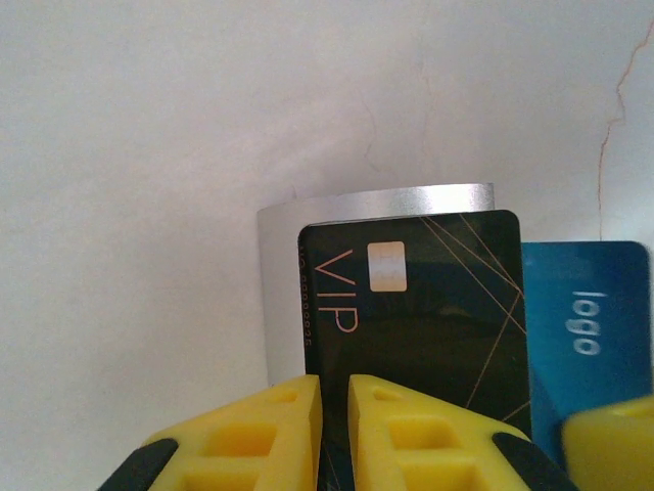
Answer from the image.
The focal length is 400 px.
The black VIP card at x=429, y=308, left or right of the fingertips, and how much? Roughly 2.0 cm right for the black VIP card at x=429, y=308.
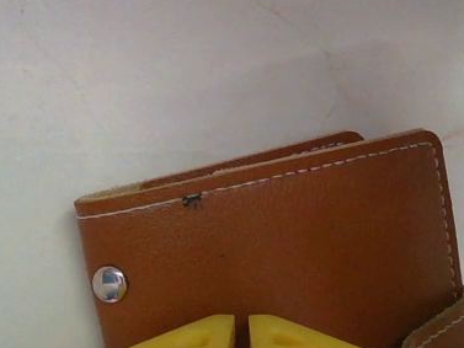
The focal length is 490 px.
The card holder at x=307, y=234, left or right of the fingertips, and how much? Roughly 1.3 cm right for the card holder at x=307, y=234.
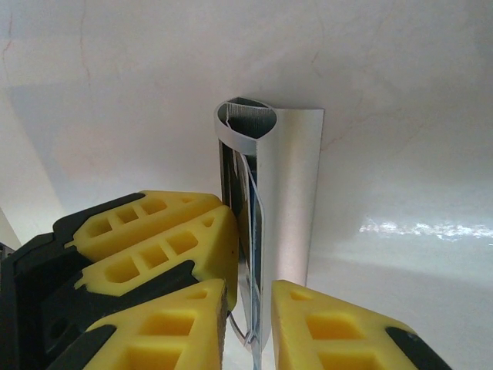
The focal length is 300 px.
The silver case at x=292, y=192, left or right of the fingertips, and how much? Roughly 1.8 cm right for the silver case at x=292, y=192.
